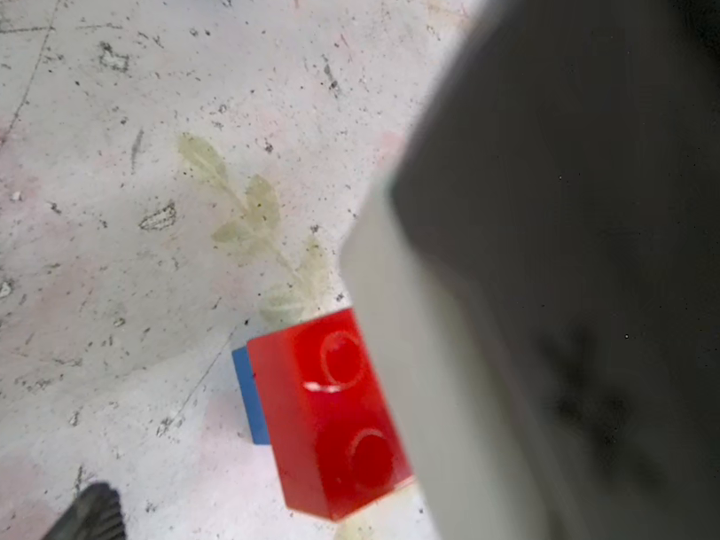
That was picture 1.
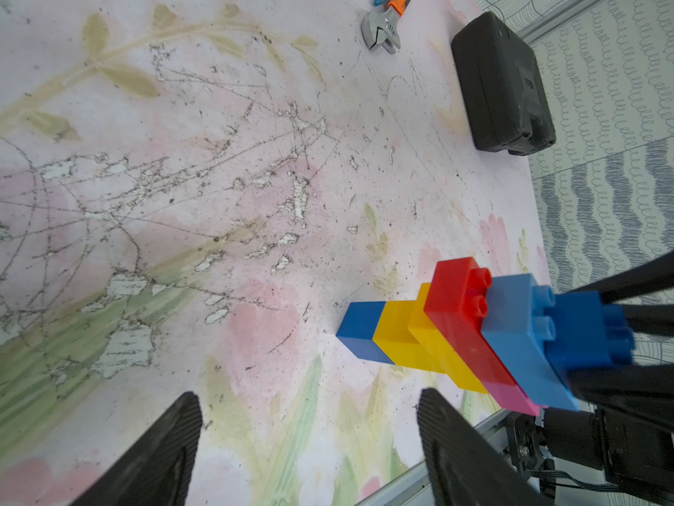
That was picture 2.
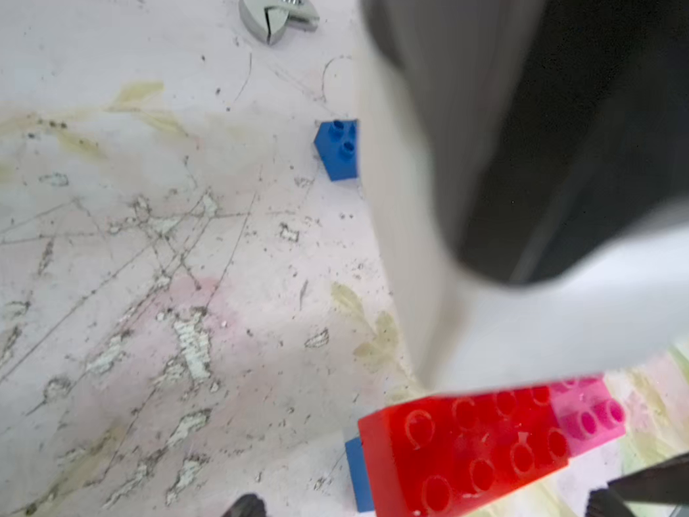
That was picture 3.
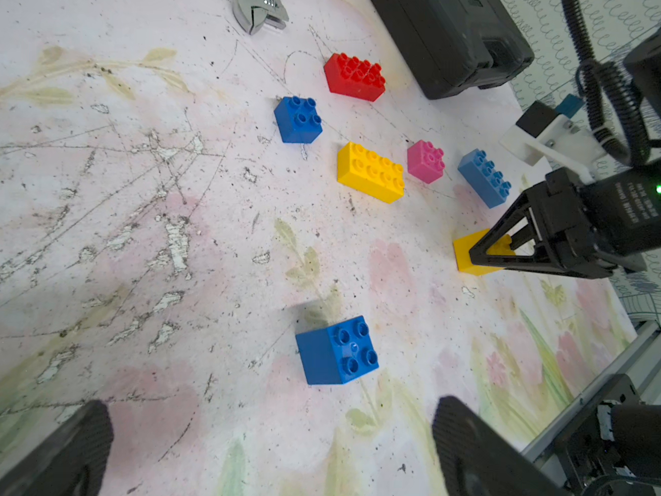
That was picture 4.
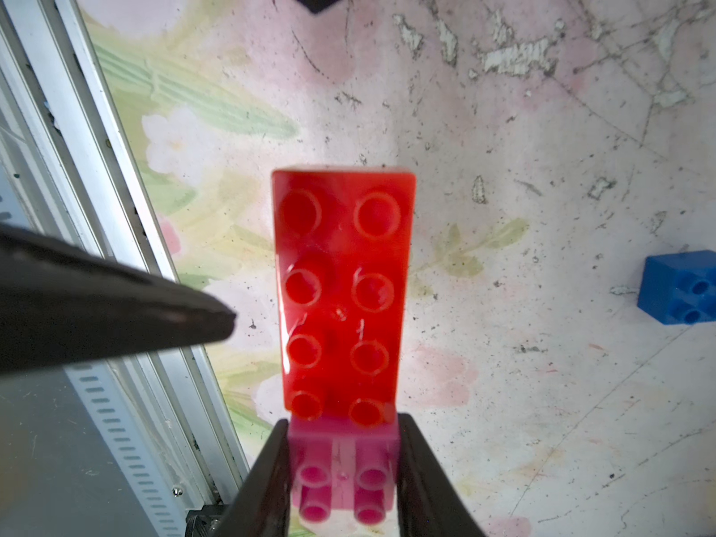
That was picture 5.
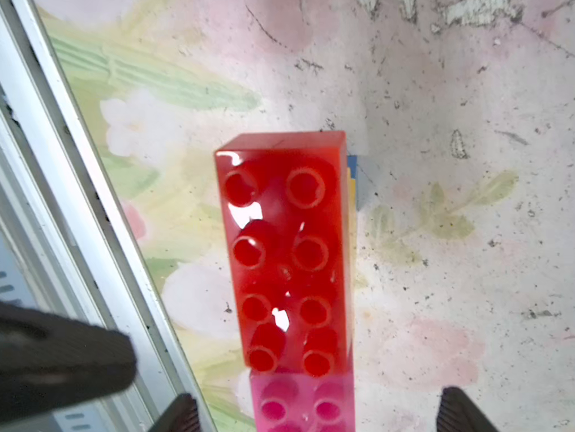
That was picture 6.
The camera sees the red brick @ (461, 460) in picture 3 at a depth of 124 millimetres.
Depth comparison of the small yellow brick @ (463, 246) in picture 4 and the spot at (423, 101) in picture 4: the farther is the spot at (423, 101) in picture 4.
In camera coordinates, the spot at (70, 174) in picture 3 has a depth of 248 millimetres.
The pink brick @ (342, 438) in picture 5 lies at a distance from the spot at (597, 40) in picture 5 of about 197 millimetres.
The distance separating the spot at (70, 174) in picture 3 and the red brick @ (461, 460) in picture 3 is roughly 226 millimetres.
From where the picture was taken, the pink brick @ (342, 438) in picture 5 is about 81 millimetres away.
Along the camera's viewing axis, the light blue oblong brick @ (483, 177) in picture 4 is 443 millimetres out.
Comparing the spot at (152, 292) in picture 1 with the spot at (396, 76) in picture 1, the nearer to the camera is the spot at (152, 292) in picture 1.
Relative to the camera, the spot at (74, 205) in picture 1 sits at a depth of 202 millimetres.
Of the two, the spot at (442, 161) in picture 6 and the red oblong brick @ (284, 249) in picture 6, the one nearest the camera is the red oblong brick @ (284, 249) in picture 6.
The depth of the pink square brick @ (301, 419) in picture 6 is 118 millimetres.
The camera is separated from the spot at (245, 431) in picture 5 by 260 millimetres.
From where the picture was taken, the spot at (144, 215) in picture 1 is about 215 millimetres away.
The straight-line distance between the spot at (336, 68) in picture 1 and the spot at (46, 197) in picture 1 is 145 millimetres.
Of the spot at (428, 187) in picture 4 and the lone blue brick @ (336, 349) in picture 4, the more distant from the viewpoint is the spot at (428, 187) in picture 4.
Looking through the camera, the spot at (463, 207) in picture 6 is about 204 millimetres away.
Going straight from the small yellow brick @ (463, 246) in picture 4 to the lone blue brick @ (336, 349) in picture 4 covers 226 millimetres.
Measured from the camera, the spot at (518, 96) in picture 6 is 178 millimetres away.
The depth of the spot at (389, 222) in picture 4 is 342 millimetres.
